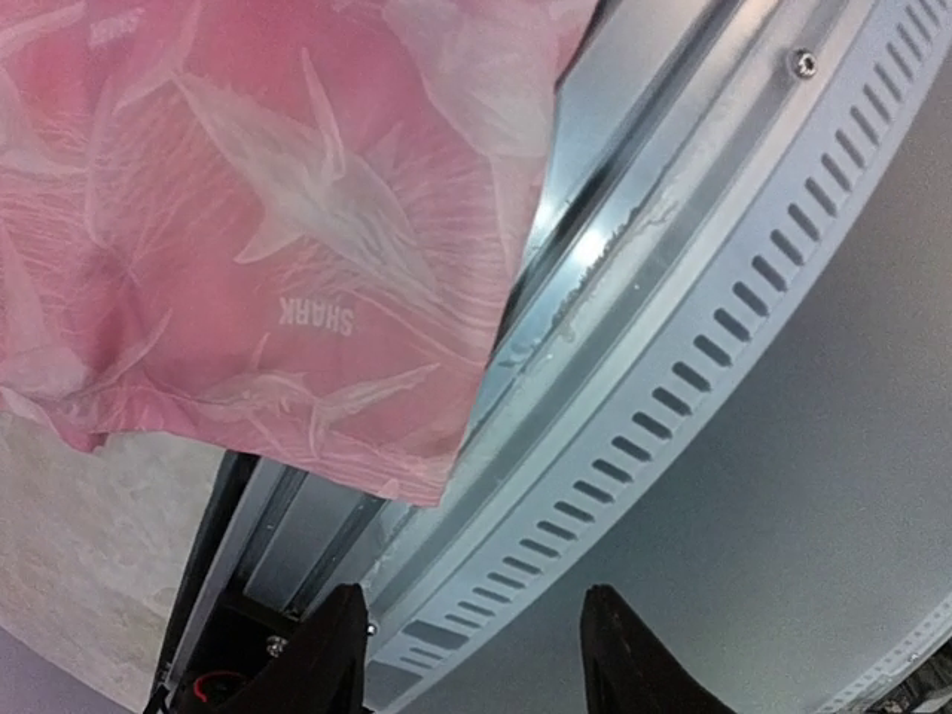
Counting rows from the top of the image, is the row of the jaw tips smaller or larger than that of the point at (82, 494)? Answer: larger
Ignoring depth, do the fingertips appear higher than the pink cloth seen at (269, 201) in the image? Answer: nope
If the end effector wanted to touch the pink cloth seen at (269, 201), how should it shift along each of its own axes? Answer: 61 millimeters to the left, 69 millimeters up, 82 millimeters forward
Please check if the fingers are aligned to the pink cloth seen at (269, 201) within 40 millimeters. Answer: nope
